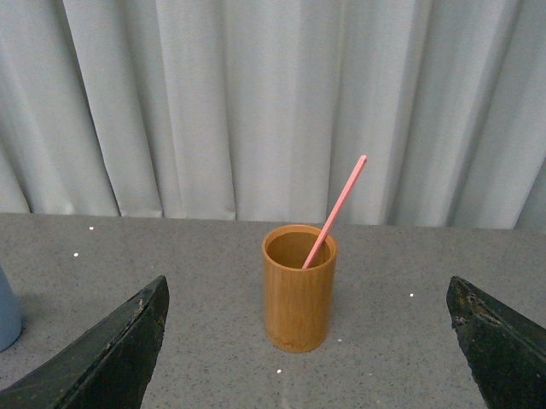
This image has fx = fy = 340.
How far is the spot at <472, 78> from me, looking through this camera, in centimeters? 50.8 cm
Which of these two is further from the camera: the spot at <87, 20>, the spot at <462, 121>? the spot at <462, 121>
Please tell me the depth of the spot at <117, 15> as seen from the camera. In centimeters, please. 47.7 cm
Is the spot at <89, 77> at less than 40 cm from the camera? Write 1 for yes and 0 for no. 0
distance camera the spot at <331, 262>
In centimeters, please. 34.7 cm
